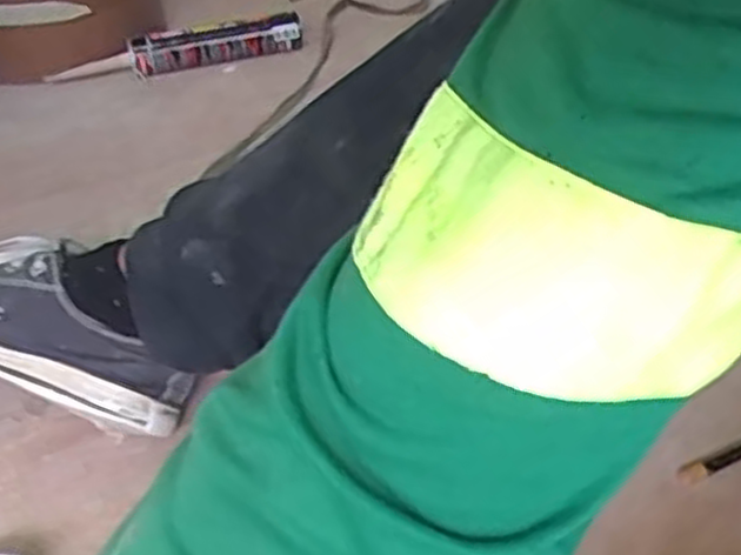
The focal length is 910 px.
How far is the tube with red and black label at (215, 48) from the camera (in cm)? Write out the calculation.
Endpoints: (129, 57), (301, 27)
True span ≈ 22.4 cm
Span in the image = sqrt((301 - 129)^2 + (57 - 27)^2) = 175 px
Depth = focal length * true span / span in the image = 910 * 22.4 / 175 = 116.5 cm
